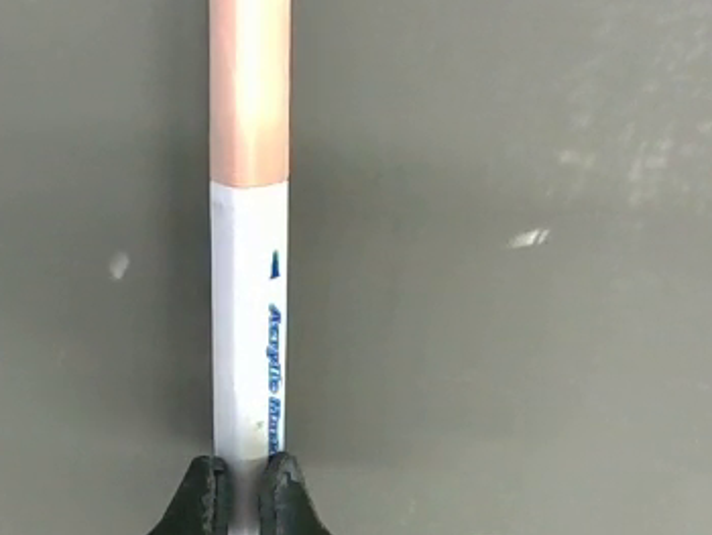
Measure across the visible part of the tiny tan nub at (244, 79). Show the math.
Actual size ≈ 1.2 cm
Edges: (210, 79), (289, 79)
Apparent size = 289 - 210 = 79 px
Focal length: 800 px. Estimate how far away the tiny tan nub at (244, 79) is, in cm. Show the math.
Distance = focal length × actual size / apparent size = 800 × 1.2 / 79 = 12.2 cm
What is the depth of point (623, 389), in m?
0.139
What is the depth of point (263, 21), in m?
0.112
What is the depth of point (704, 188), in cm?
12.4
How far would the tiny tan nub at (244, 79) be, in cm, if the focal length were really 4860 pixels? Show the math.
Distance = focal length × actual size / apparent size = 4860 × 1.2 / 79 = 73.8 cm
